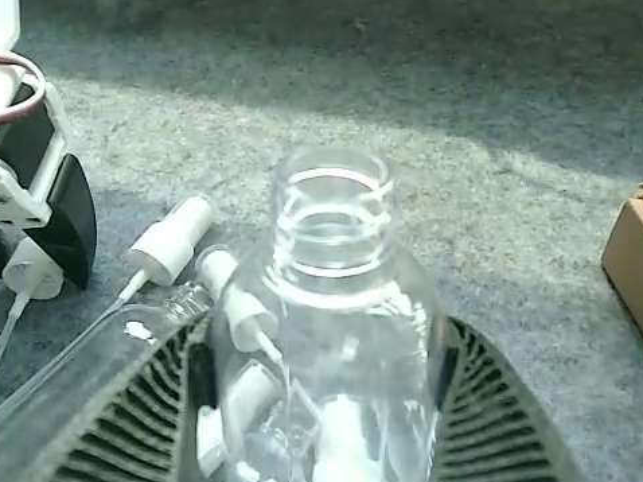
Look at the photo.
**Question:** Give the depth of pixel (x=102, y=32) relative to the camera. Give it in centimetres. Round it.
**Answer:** 38 centimetres

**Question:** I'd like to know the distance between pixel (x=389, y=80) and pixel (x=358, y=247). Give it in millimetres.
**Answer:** 255 millimetres

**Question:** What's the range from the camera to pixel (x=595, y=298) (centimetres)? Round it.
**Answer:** 25 centimetres

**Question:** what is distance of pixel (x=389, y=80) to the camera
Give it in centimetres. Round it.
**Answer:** 34 centimetres

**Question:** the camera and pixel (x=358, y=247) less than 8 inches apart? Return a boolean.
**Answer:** true

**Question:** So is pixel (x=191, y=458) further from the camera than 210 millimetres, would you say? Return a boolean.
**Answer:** false

